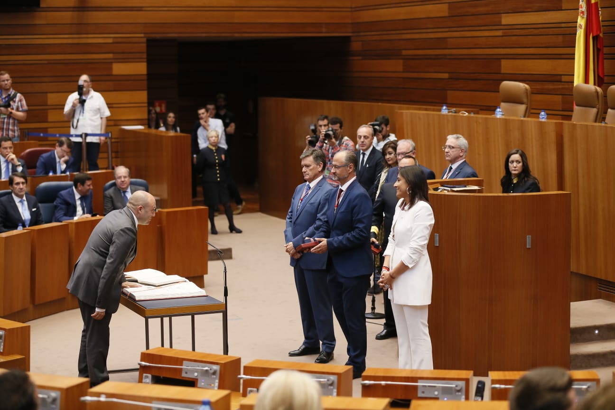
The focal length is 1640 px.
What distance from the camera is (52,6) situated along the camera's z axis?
20.9 metres

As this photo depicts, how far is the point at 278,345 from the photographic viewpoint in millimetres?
12055

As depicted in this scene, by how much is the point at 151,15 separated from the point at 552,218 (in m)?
12.5

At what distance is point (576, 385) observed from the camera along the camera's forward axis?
6.19 m

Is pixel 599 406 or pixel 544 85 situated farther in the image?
pixel 544 85

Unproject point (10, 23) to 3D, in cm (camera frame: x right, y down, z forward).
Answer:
(-374, -228, 2064)

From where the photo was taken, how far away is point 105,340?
982cm

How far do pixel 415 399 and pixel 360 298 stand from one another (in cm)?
421

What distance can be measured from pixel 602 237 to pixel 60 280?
15.1 feet

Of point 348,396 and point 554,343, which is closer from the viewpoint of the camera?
point 348,396

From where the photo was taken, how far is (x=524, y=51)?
1800cm

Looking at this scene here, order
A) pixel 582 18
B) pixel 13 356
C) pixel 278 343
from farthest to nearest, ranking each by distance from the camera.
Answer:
pixel 582 18 → pixel 278 343 → pixel 13 356

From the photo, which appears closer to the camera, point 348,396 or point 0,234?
point 348,396

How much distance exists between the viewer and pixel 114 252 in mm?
9312

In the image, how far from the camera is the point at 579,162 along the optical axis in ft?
42.3

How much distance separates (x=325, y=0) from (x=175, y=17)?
2615mm

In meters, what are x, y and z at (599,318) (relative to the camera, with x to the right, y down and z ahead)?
(2.10, 0.82, 11.77)

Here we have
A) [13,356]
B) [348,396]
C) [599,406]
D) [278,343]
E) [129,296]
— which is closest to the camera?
[599,406]

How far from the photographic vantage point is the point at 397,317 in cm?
960

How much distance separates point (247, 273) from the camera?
16.6m

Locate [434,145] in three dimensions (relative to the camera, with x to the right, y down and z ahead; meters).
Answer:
(1.24, -0.57, 15.96)

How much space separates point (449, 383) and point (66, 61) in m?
15.6

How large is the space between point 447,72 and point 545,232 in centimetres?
1038
